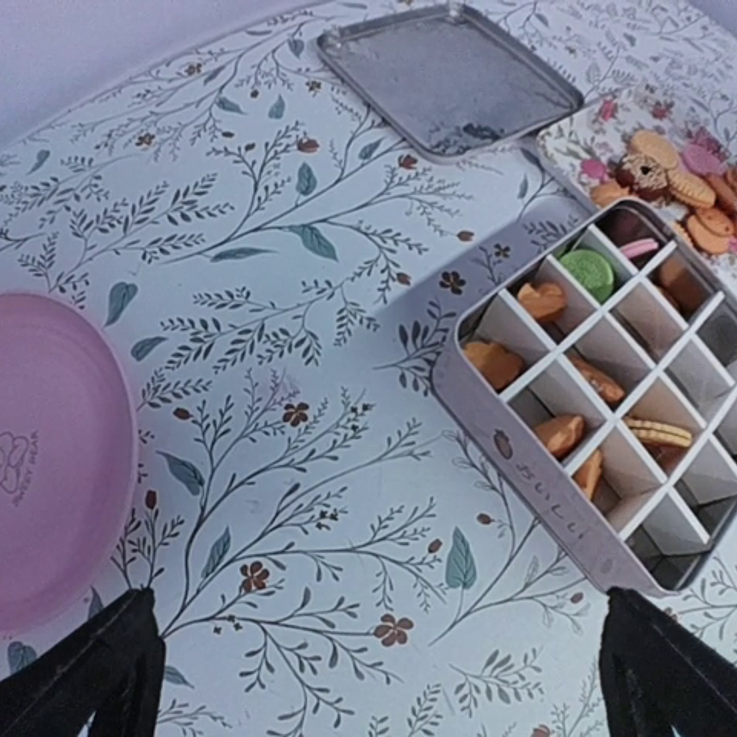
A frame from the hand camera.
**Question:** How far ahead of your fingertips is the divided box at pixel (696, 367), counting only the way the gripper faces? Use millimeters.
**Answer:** around 185 mm

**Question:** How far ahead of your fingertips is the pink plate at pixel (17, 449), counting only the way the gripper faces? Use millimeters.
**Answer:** around 141 mm

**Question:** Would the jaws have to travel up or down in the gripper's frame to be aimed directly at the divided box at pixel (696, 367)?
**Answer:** down

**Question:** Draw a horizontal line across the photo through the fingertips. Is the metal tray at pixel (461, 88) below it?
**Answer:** no

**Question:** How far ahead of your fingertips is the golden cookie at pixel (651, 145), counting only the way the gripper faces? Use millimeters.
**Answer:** around 370 mm

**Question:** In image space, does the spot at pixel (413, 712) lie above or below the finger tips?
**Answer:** below

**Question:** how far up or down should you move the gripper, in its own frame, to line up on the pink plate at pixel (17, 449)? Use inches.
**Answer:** down: 2.6 in

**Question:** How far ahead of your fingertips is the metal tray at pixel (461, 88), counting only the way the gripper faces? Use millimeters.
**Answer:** around 400 mm

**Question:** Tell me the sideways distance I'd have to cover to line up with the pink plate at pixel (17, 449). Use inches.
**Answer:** left: 8.2 in

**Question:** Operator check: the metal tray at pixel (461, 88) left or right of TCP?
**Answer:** right

